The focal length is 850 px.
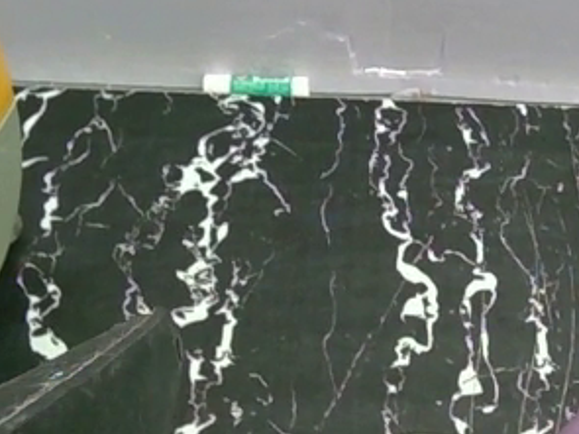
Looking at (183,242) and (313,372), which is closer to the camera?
(313,372)

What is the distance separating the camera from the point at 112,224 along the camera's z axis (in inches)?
22.90

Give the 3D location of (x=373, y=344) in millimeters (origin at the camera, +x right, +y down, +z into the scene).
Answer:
(52, 76, 506)

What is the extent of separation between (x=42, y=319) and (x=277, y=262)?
0.143 meters

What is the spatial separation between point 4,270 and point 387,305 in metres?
0.237

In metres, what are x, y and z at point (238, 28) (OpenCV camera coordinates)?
(-0.035, -0.142, 0.659)

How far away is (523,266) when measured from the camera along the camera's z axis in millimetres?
539

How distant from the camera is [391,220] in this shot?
572mm

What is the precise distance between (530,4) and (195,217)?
28.9 cm

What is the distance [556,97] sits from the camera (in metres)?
0.652

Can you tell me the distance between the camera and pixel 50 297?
543 millimetres

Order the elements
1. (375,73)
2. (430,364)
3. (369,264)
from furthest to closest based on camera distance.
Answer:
(375,73)
(369,264)
(430,364)

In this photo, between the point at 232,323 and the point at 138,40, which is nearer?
the point at 232,323

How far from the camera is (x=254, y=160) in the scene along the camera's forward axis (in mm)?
618

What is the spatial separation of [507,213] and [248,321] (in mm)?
193

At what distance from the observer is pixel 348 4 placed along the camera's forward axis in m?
0.634

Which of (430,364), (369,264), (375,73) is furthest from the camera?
(375,73)

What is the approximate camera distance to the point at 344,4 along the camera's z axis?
63.4 centimetres

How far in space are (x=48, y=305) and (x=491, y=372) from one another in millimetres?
268

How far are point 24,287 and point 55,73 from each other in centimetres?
20.7

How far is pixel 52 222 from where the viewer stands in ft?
1.915

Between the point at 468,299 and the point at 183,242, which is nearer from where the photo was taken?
the point at 468,299

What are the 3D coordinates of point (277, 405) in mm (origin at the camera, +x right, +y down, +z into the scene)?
(-5, 106, 482)
